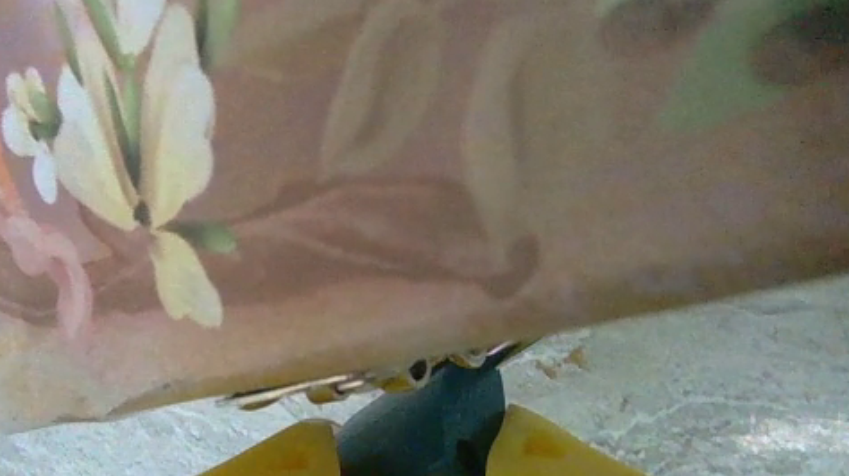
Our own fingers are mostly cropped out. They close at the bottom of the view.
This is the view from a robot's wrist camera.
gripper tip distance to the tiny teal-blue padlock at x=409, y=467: 1.2 cm
